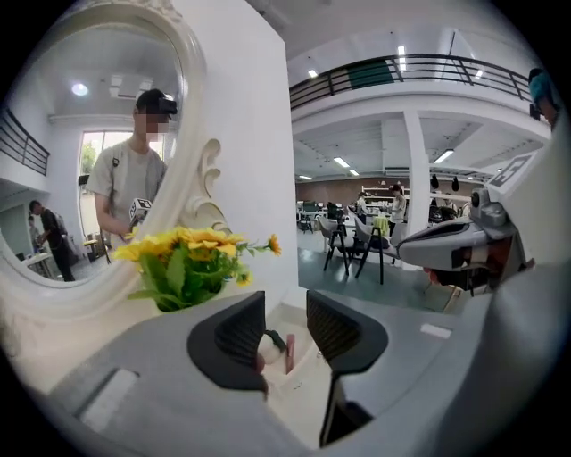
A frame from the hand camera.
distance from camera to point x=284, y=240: 52cm.
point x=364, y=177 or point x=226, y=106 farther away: Point x=364, y=177.
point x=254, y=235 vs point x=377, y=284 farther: Point x=377, y=284.
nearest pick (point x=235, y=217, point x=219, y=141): Point x=219, y=141.
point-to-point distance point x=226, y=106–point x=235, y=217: 28cm.
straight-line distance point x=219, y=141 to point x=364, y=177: 556cm.
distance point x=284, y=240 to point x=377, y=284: 161cm.
